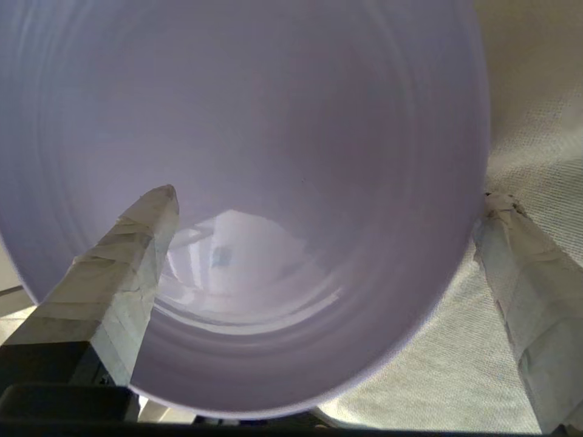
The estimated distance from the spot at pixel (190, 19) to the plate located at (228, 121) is 4 cm.
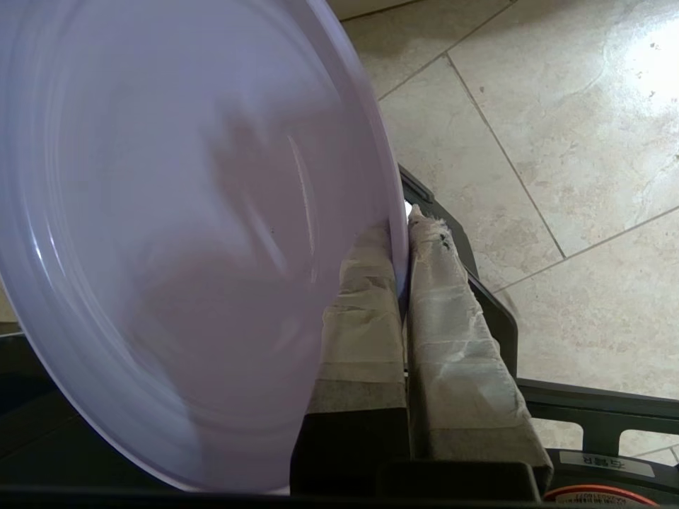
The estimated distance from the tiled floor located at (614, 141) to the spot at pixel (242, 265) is 56 cm.
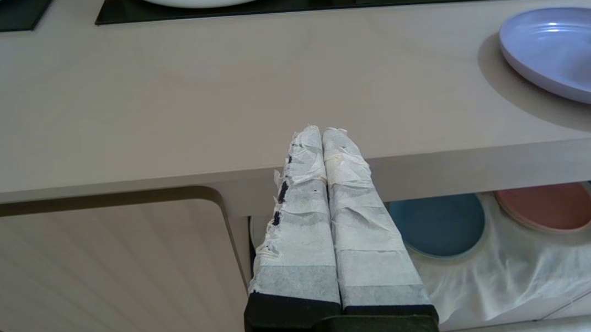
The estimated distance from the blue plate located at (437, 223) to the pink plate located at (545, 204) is 25 cm.
